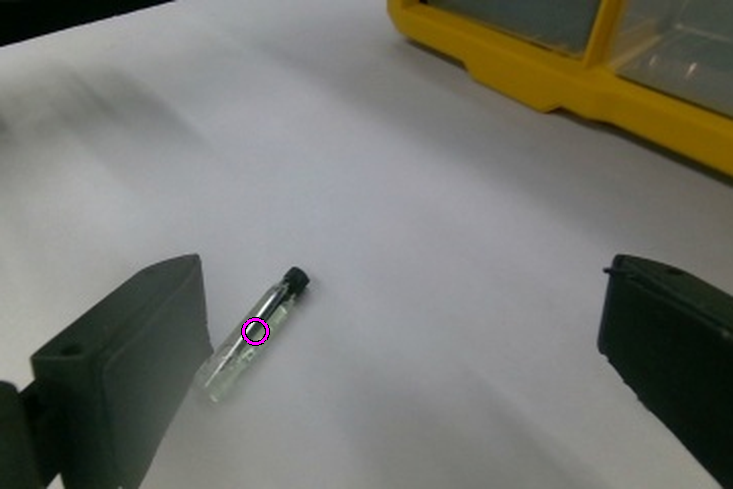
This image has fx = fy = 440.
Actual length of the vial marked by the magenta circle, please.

The estimate for the length of the vial marked by the magenta circle is 5.0 centimeters.

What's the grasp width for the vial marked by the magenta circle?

Side to side, the width of the vial marked by the magenta circle is about 1.2 centimeters.

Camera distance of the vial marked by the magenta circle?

The vial marked by the magenta circle has a depth from the camera of 15.0 centimeters.

